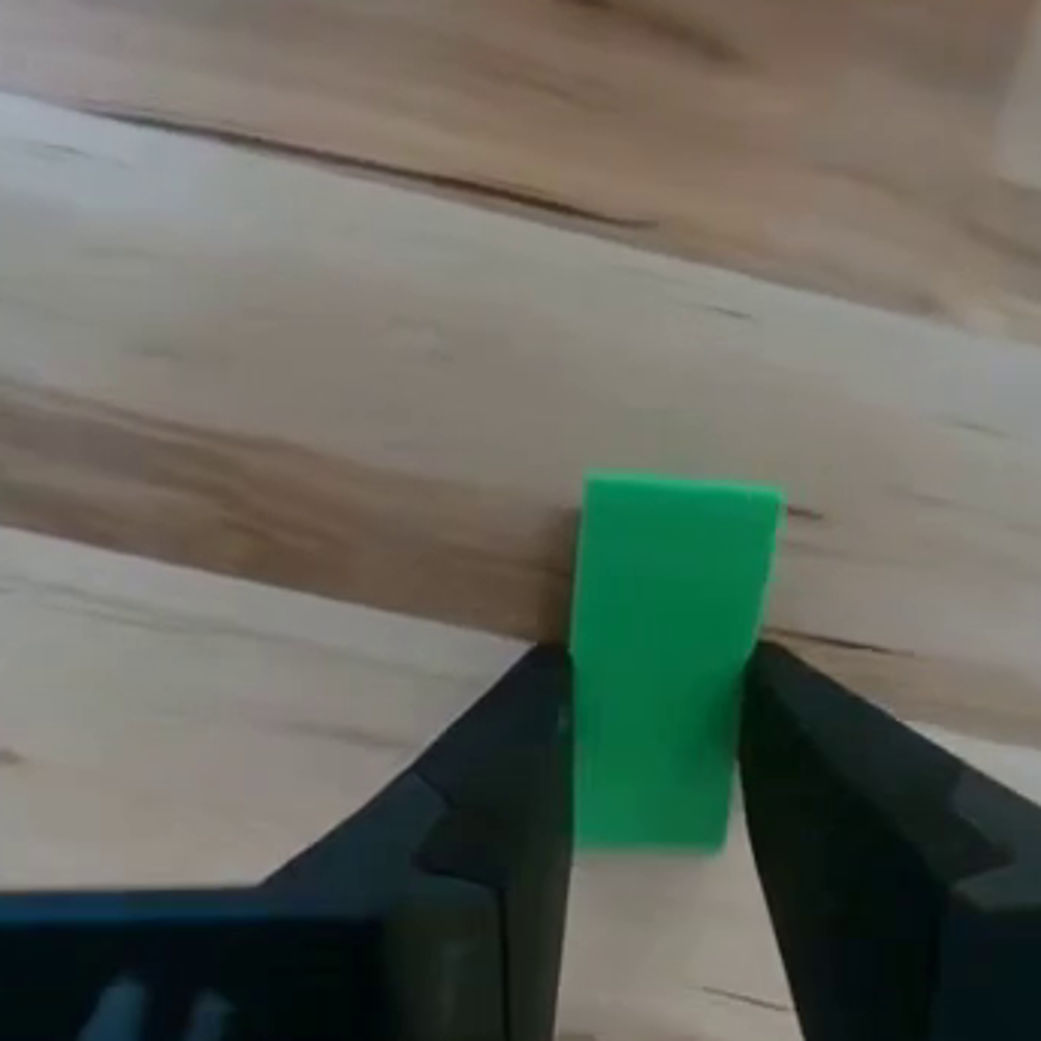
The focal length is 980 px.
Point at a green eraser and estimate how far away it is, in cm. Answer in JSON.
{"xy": [674, 532], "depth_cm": 9.3}
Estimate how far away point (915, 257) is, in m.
0.087
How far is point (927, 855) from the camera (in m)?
0.063
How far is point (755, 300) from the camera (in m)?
0.087
